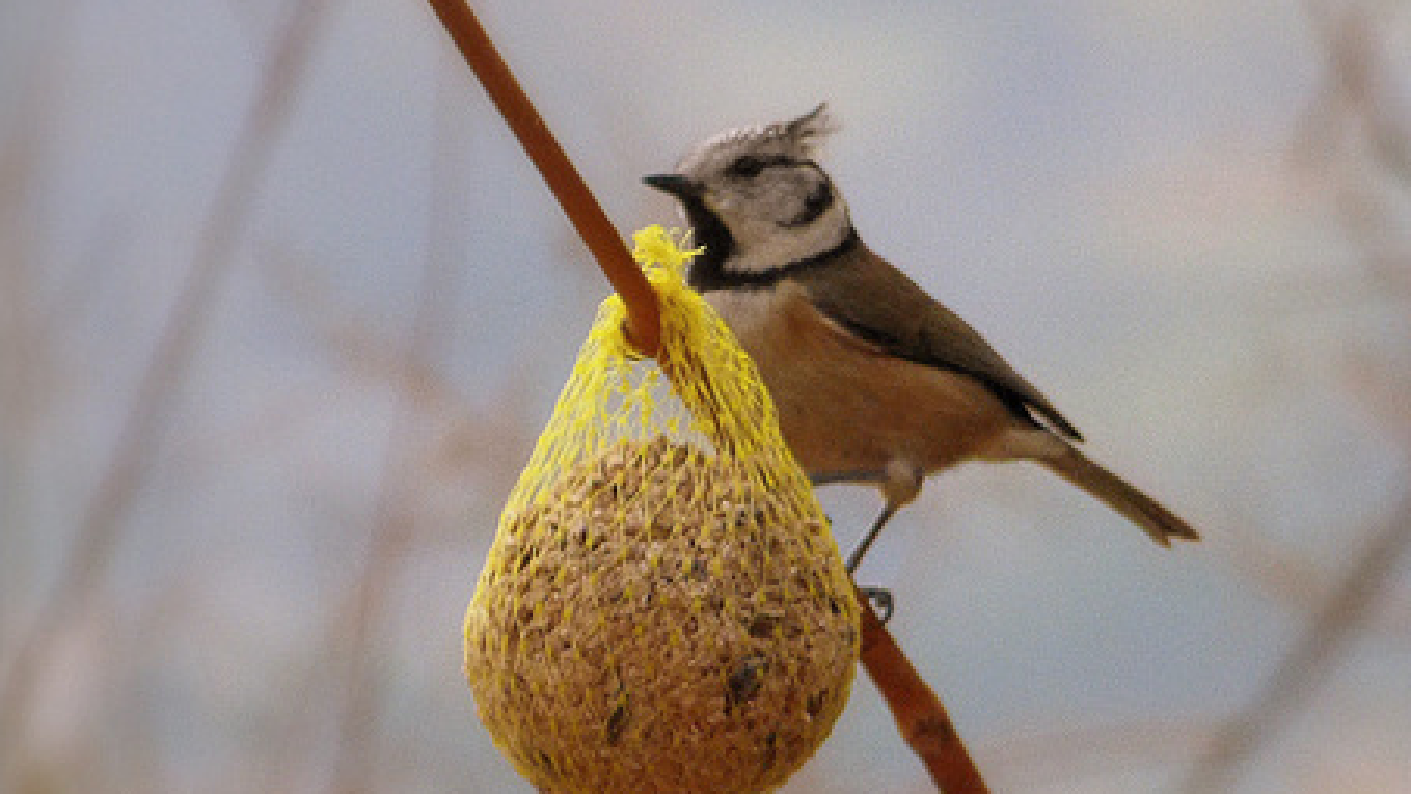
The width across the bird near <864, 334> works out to 3.9 centimeters.
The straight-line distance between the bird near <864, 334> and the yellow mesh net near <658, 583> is 16.0 centimeters.
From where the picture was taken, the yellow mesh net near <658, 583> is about 47.5 centimeters away.
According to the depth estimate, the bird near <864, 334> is 62.6 centimeters from the camera.
